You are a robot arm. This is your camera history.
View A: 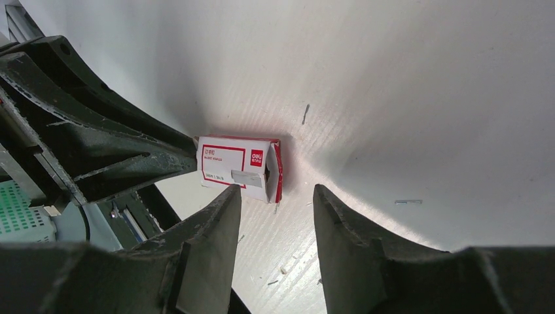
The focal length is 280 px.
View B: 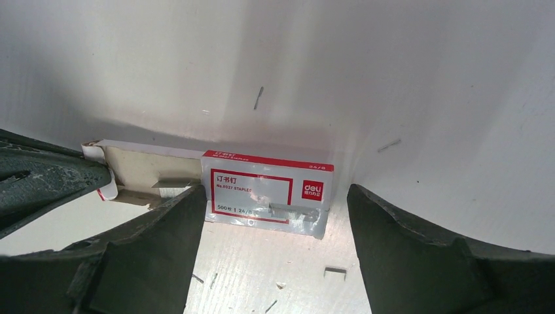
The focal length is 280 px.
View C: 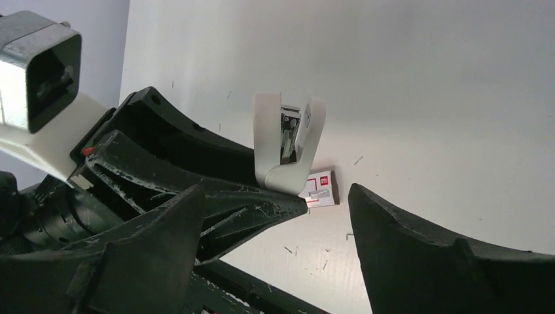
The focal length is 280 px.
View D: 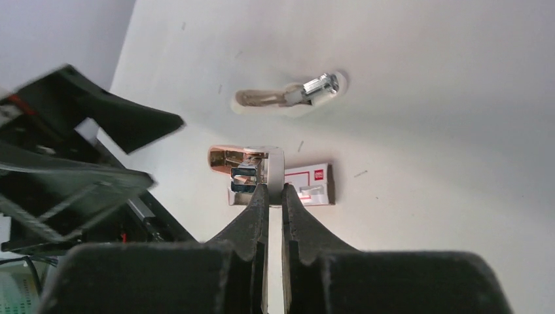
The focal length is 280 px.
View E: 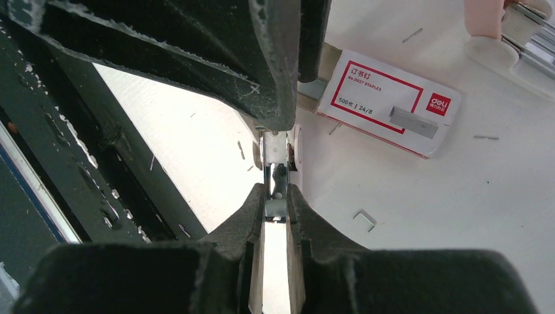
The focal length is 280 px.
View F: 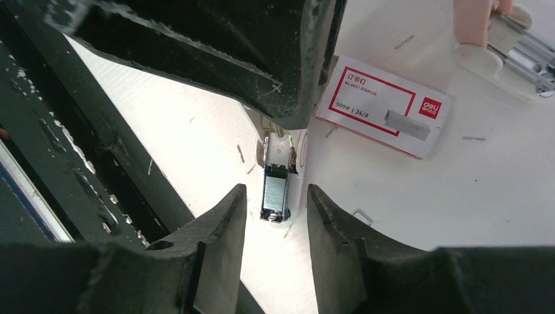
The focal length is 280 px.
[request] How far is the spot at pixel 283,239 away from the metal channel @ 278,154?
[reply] 6.3cm
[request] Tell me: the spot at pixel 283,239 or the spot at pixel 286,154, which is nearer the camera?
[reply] the spot at pixel 286,154
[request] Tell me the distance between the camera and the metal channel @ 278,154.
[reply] 16.2cm
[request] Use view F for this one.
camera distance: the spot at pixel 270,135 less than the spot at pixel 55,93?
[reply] yes
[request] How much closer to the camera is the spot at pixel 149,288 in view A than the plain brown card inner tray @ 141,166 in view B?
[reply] 11.0cm
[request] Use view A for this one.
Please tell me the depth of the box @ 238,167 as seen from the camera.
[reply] 18.1cm
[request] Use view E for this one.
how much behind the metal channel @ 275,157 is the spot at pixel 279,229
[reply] 2.7cm
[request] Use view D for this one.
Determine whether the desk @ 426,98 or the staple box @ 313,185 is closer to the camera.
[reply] the desk
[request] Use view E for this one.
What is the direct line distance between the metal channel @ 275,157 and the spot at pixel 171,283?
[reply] 12.7cm
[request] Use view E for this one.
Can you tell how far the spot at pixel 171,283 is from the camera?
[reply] 3.1cm
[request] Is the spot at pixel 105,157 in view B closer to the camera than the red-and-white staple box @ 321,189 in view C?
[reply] yes
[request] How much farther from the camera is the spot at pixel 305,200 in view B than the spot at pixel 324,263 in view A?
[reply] 2.8cm
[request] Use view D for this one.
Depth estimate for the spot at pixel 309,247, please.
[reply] 7.1cm
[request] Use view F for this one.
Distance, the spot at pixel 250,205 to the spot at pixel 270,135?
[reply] 5.6cm
